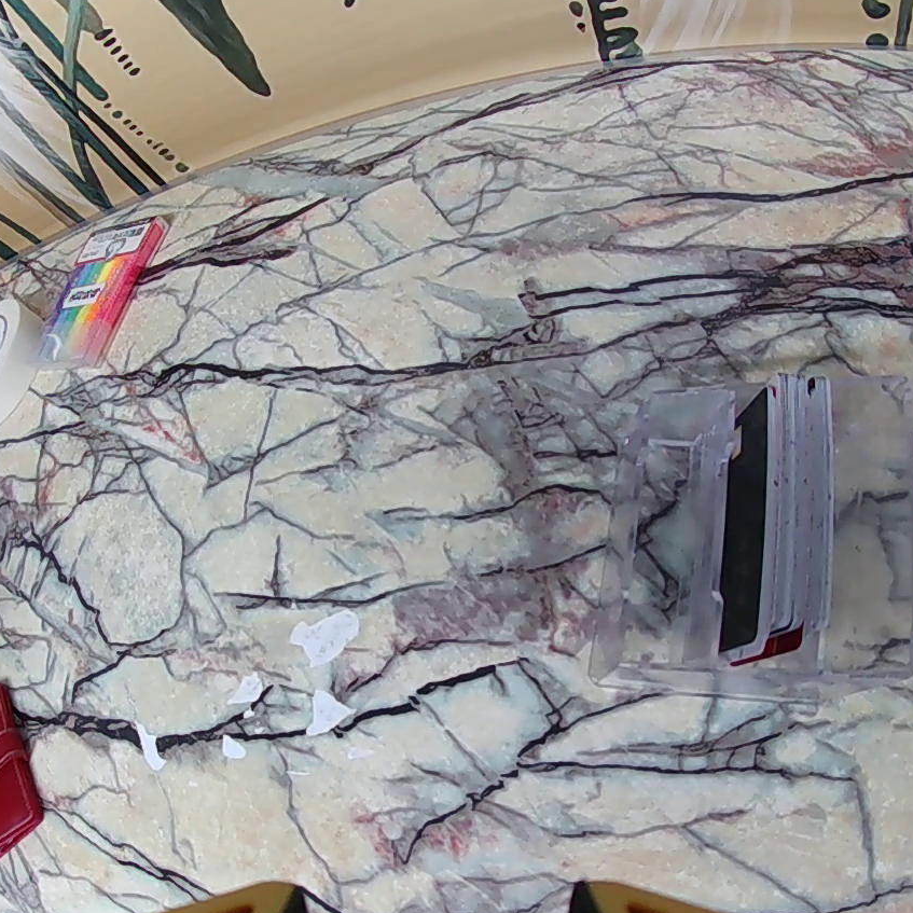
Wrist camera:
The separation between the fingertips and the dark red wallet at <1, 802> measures 41.1 centimeters.
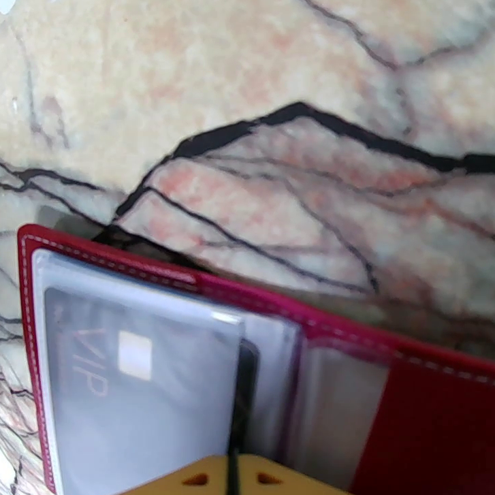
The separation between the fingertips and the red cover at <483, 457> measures 5.0 centimeters.
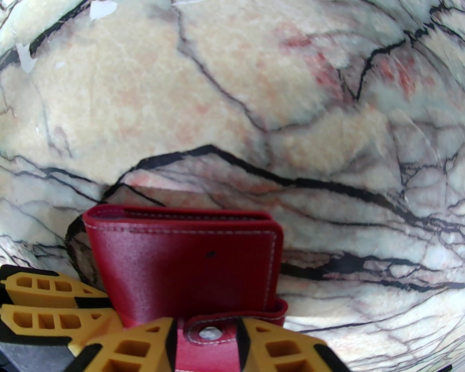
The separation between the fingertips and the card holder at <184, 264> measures 2.7 centimeters.
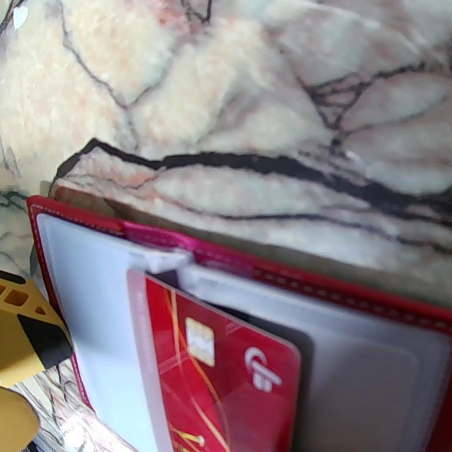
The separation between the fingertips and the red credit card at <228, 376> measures 2.2 centimeters.
